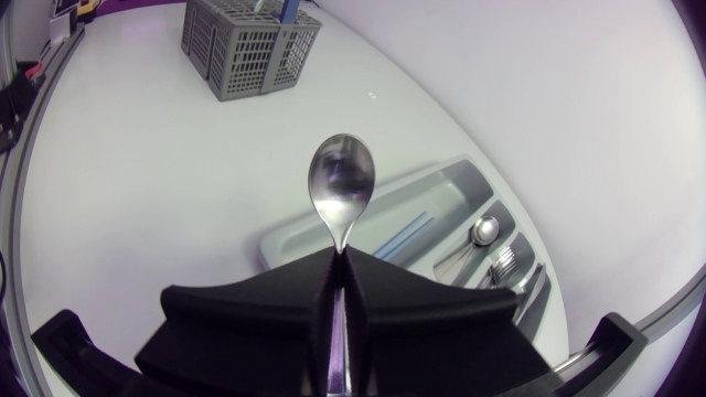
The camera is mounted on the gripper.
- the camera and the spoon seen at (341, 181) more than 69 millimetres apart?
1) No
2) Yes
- 2
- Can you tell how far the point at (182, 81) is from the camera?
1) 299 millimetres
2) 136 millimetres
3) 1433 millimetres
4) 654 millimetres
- 1
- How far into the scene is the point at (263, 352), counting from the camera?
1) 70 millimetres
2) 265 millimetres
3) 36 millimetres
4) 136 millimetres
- 3
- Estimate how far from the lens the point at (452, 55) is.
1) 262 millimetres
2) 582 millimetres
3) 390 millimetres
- 2
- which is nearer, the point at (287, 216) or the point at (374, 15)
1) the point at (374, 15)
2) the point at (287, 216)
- 2
